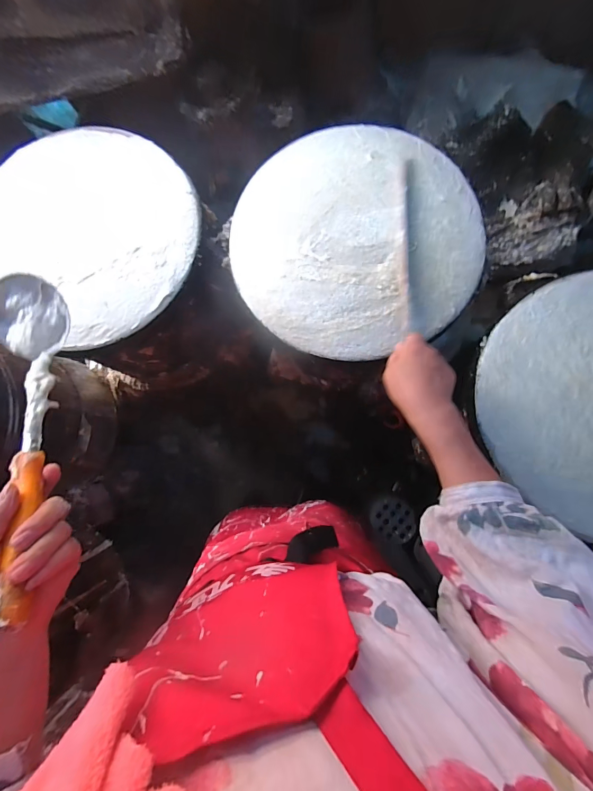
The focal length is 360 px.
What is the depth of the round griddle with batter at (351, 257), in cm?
54.2
